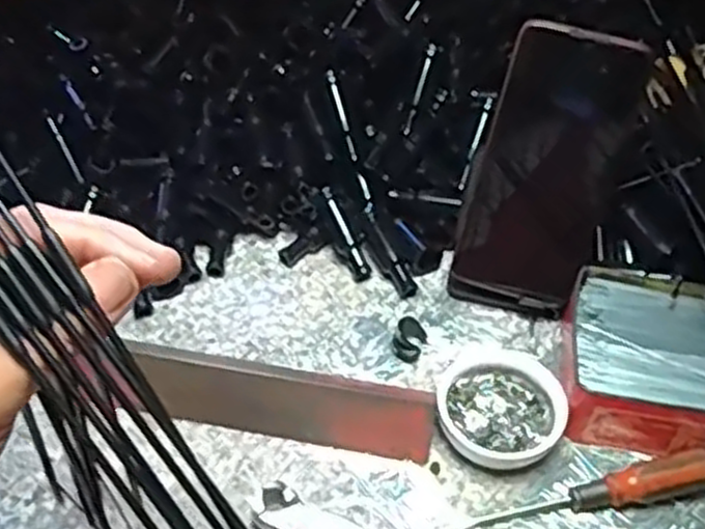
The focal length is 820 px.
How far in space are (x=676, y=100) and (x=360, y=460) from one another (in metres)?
0.33

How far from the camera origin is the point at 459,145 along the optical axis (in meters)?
0.60

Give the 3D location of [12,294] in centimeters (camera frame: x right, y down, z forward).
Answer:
(-9.6, 0.8, 23.0)

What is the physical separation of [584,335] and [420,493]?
0.458 ft

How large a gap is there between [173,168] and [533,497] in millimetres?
338

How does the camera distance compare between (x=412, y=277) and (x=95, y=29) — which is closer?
(x=412, y=277)

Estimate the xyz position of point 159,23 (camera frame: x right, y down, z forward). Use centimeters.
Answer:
(-17.1, -21.3, 72.8)

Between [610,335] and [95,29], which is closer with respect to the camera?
[610,335]

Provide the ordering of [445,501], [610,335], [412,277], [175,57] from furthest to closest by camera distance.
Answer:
[175,57]
[412,277]
[610,335]
[445,501]

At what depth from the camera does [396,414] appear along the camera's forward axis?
0.48 metres

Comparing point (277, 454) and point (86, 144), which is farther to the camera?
point (86, 144)

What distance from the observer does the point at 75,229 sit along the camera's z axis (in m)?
0.24

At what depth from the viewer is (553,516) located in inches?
17.75

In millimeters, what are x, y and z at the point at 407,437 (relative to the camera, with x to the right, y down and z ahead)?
(32, 101, 478)

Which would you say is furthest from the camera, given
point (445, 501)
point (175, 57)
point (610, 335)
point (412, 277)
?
point (175, 57)

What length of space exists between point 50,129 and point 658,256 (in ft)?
1.41

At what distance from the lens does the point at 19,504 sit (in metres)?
0.45

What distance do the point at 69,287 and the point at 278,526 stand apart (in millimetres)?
240

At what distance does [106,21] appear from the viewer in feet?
2.31

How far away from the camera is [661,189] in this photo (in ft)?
1.74

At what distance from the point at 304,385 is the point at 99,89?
0.30m

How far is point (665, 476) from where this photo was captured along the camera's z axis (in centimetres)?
45.0

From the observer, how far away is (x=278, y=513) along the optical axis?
0.43 m
